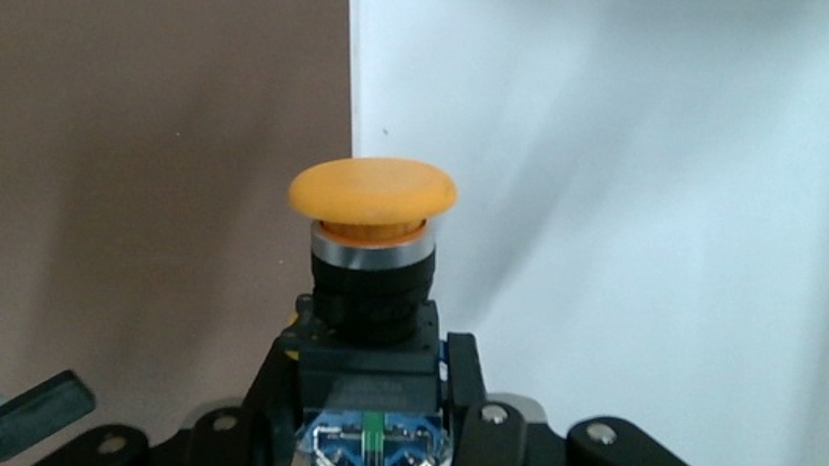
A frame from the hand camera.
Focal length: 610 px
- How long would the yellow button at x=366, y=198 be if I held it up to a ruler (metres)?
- close to 0.037 m
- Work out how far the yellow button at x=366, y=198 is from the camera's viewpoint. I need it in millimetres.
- Its depth is about 133 mm.
